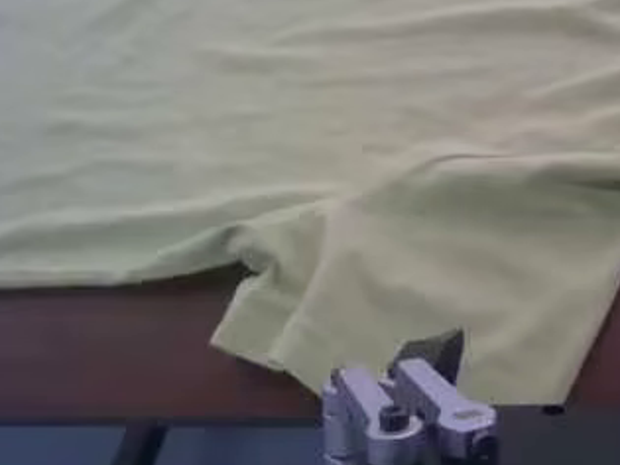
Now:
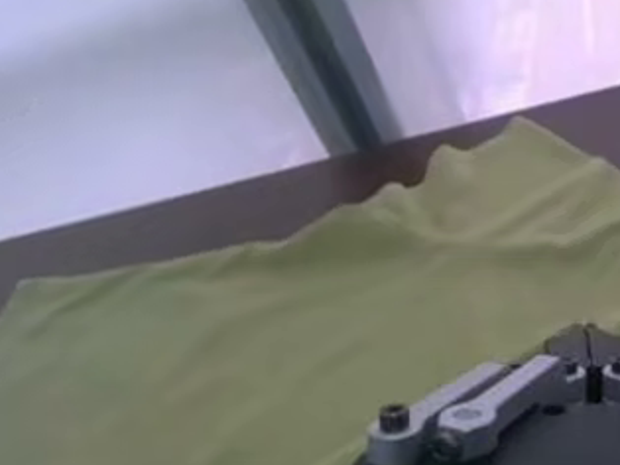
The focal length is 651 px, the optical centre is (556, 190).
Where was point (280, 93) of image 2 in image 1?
out of view
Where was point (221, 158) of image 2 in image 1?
out of view
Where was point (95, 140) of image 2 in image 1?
out of view
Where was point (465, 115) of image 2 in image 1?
out of view
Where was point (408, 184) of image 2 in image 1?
out of view
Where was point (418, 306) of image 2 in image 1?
out of view
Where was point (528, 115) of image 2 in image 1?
out of view
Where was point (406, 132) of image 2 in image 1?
out of view
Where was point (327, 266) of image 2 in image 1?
out of view
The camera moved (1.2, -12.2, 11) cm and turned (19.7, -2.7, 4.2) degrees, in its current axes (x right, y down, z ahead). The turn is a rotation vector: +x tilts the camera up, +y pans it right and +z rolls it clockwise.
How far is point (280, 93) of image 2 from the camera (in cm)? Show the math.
Match in image 1: out of view, so can't triangulate
Depth by eye ≈ 76.4 cm
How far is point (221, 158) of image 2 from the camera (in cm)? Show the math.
Match in image 1: out of view, so can't triangulate
Depth by eye ≈ 80.6 cm
